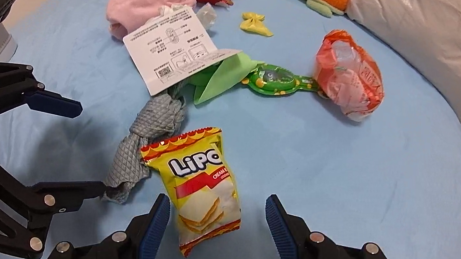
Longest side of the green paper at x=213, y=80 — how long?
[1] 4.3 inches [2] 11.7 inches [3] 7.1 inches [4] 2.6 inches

[4] 2.6 inches

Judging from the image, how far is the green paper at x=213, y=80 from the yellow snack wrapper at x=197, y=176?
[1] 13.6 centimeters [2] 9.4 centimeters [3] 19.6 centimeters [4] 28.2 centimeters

[2] 9.4 centimeters

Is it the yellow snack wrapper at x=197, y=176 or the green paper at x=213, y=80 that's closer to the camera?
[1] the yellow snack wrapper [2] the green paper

[1] the yellow snack wrapper

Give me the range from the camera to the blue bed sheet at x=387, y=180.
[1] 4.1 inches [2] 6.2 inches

[2] 6.2 inches

